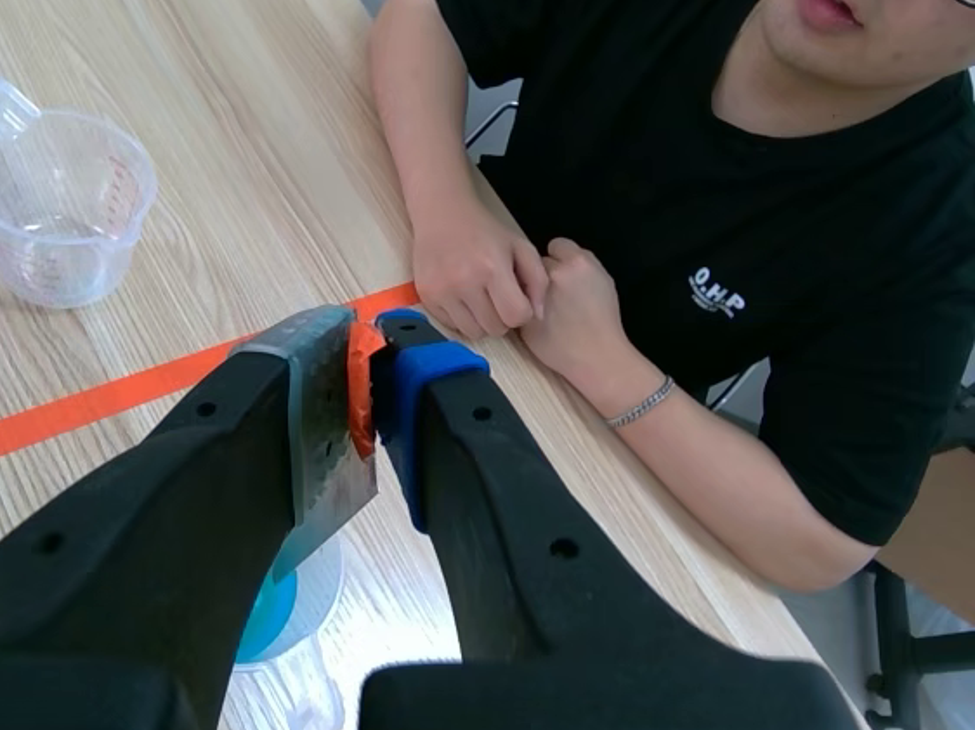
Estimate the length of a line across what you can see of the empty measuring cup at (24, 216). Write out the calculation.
True span: about 10.3 cm
Opposite edges: (0, 281), (64, 111)
Span in the image = sqrt((64 - 0)^2 + (281 - 111)^2) = 182 px
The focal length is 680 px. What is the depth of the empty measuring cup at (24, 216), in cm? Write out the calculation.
Distance = focal length * true span / span in the image = 680 * 10.3 / 182 = 38.5 cm
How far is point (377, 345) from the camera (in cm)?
11.8
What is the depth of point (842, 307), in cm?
52.7
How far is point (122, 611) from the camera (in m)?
0.065
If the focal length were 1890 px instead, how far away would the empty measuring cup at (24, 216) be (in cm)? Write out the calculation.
Distance = focal length * true span / span in the image = 1890 * 10.3 / 182 = 107.0 cm
